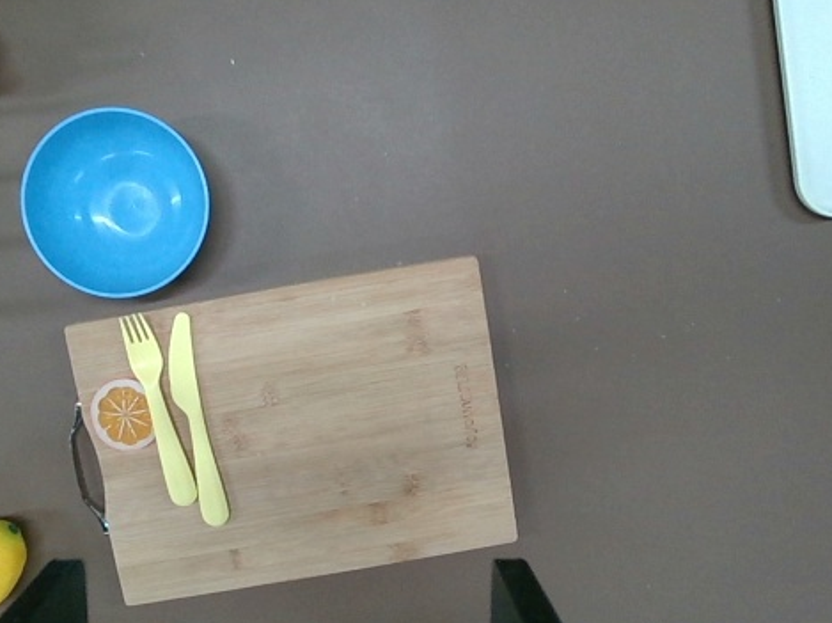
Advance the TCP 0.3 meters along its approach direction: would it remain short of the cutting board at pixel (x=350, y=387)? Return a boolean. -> true
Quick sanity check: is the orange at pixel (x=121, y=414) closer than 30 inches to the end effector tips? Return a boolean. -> true
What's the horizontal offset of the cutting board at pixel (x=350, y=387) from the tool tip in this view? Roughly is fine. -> Best guess: 2 centimeters right.
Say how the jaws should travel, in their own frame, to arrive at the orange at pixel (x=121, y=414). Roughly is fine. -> Go 16 centimeters left, 5 centimeters down and 38 centimeters forward.
